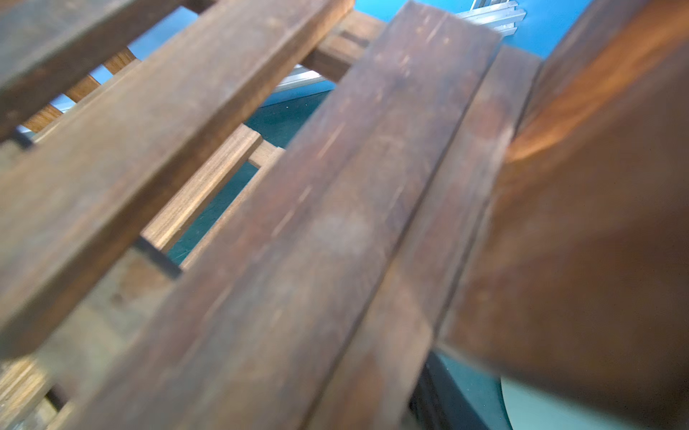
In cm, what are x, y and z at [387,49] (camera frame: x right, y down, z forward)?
(1.3, -4.2, 6.9)

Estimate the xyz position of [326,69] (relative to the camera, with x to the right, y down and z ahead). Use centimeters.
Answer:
(-0.5, -4.0, 7.6)

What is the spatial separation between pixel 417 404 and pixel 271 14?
0.345ft

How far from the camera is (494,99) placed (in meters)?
0.066

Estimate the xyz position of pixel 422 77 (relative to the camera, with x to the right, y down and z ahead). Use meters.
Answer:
(0.022, -0.033, 0.066)

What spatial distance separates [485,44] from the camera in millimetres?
72

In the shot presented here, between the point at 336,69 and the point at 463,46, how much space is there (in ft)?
0.125

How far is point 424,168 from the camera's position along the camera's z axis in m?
0.058

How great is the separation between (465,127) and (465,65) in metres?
0.020

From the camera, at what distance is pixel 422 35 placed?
0.072m

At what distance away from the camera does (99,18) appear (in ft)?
0.191

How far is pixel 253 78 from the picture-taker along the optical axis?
6.1 centimetres

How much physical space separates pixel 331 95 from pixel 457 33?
1.77 inches

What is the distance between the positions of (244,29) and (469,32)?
0.066 meters

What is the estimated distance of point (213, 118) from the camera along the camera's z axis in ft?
0.189

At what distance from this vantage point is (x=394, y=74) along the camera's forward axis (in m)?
0.066

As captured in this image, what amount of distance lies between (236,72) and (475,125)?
62mm

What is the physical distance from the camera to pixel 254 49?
6.3 cm
